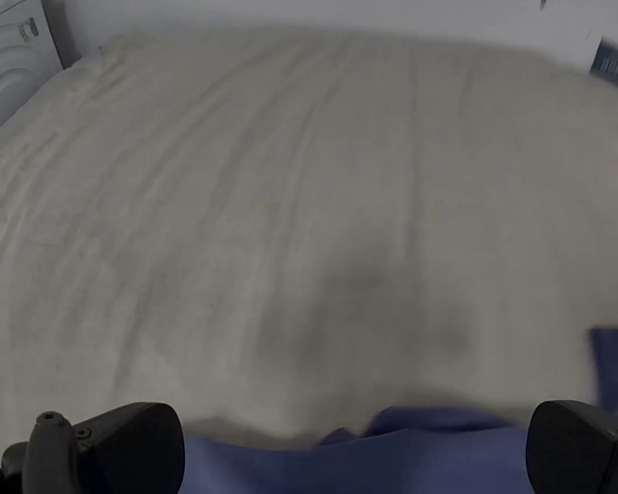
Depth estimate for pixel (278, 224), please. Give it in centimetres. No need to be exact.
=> 30 cm
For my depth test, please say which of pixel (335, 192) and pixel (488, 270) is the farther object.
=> Pixel (335, 192)
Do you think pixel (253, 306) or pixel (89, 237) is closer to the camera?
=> Pixel (253, 306)
